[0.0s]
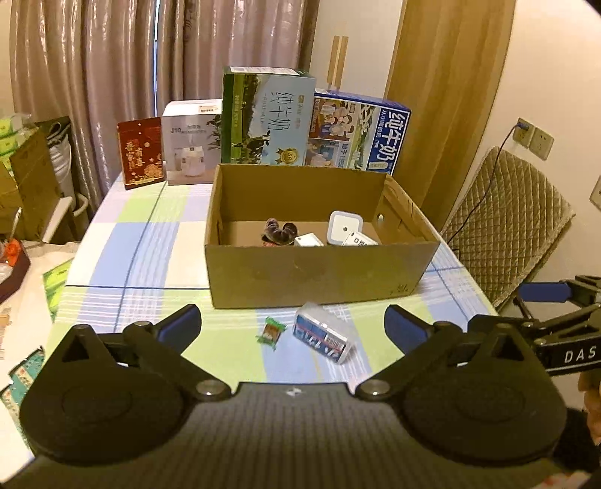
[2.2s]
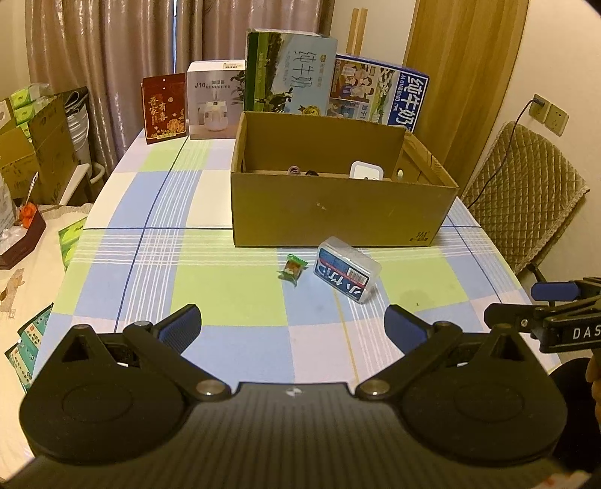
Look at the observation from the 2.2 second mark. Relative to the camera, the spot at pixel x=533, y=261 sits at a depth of 69.2 centimeters.
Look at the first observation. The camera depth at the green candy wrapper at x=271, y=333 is 37.5 centimeters.
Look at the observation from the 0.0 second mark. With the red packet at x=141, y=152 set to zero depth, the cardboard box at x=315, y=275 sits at -18.9 centimeters.
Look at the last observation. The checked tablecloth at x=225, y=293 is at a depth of 35.8 centimeters.
